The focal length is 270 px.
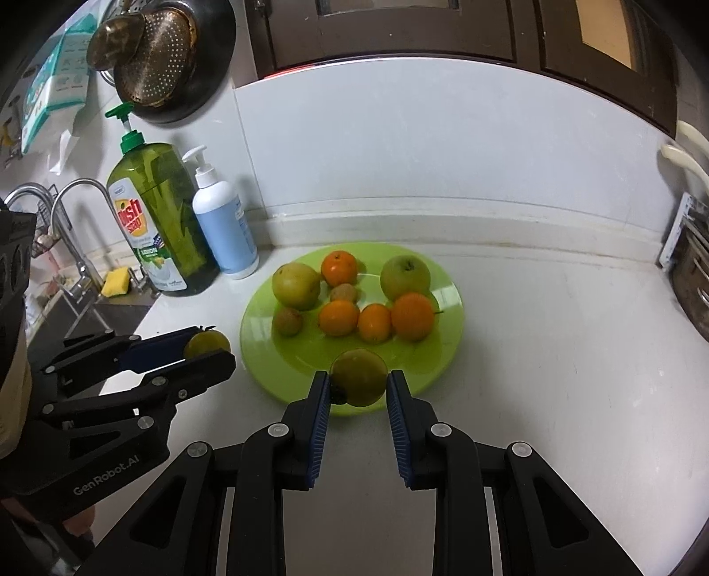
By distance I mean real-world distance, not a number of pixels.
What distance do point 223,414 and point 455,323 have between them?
22.5cm

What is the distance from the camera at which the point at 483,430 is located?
0.180 meters

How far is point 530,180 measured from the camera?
281mm

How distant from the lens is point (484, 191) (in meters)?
0.309

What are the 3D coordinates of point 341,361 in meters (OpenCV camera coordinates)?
(-0.008, 0.026, 0.125)

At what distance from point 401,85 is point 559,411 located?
36.3 centimetres

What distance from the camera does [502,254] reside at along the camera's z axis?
329mm

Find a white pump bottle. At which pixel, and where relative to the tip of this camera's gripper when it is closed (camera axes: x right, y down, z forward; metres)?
(224,226), offset (-0.162, -0.131, 0.163)

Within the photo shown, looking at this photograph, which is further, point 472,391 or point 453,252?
point 453,252

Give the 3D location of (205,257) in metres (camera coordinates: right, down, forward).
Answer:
(-0.213, -0.067, 0.337)

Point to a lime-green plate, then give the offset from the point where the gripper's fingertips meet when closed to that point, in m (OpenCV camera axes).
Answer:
(448, 350), offset (0.073, 0.001, 0.086)

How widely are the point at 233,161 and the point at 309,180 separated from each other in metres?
0.118

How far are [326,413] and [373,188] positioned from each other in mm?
301

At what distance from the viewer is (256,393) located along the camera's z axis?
8.93 inches

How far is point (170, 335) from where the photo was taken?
0.137m

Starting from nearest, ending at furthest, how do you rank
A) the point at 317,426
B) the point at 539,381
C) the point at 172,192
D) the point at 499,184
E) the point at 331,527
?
the point at 317,426 < the point at 331,527 < the point at 539,381 < the point at 172,192 < the point at 499,184

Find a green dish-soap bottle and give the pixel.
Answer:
(155,226)

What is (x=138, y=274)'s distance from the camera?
1.417ft

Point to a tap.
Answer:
[72, 241]

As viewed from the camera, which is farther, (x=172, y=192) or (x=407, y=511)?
(x=172, y=192)

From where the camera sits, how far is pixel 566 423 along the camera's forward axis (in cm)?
16.4

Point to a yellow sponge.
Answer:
(116,281)
